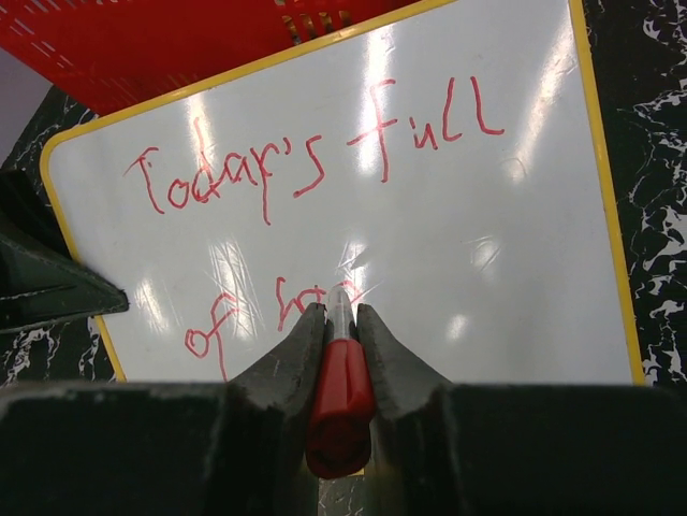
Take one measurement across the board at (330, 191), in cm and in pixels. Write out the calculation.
Actual size ≈ 37.2 cm
Opposite edges: (48, 191), (612, 191)
Apparent size = 612 - 48 = 564 px
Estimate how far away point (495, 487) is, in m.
0.03
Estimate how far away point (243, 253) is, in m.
0.28
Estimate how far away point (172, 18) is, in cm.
33.1
